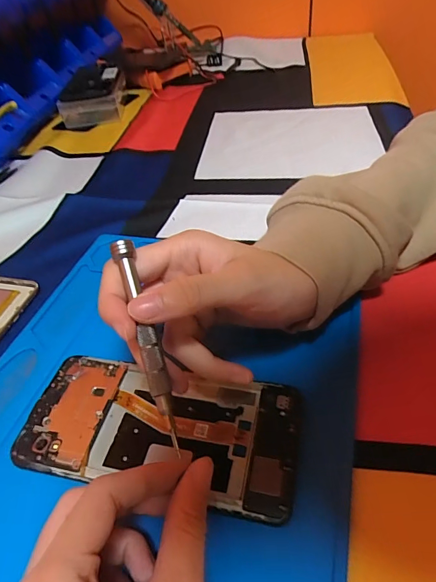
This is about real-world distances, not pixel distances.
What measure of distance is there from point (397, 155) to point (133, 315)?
0.800 feet

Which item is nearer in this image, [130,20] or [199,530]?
[199,530]

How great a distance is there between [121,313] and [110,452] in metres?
0.08

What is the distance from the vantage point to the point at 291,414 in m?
0.21

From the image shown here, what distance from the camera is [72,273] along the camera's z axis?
32.3 centimetres

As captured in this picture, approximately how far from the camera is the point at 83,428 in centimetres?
21.1

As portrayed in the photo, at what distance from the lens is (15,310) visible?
0.969ft

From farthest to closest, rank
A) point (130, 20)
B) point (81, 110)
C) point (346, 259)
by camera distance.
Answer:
1. point (130, 20)
2. point (81, 110)
3. point (346, 259)

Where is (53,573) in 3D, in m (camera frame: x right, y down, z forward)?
(-0.051, 0.088, 0.120)

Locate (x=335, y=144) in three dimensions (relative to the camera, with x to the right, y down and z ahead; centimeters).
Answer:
(13.9, -17.2, 45.5)

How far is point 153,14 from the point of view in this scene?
0.75 metres

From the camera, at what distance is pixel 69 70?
2.134 ft

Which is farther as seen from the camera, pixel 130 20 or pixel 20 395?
pixel 130 20

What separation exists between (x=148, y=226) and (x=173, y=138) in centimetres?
24.1

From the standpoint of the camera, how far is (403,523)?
0.17 meters

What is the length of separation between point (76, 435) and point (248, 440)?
0.09 meters

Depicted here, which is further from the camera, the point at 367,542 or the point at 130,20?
the point at 130,20

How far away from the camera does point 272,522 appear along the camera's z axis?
174mm

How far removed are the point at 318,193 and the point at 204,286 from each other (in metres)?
0.13

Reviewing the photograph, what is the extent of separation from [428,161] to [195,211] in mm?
197

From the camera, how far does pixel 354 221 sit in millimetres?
240

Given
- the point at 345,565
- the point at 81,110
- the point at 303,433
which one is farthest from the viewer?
the point at 81,110

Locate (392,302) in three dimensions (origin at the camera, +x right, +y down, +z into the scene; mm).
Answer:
(120, 8, 266)
